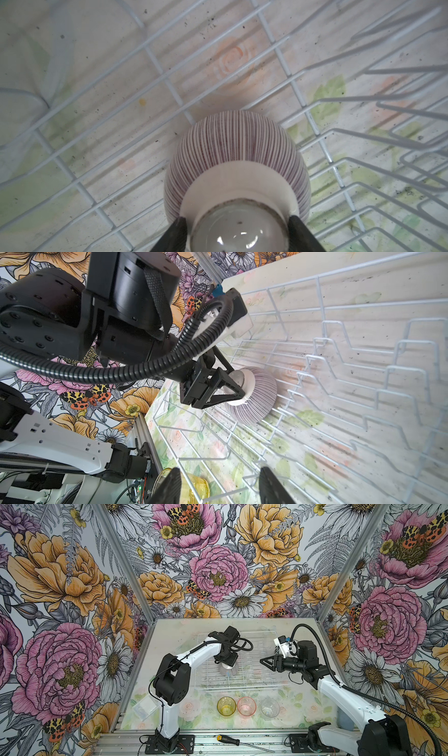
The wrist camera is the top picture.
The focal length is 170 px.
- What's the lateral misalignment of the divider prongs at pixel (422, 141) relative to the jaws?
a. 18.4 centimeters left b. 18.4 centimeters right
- b
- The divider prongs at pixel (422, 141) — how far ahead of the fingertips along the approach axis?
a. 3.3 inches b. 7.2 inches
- a
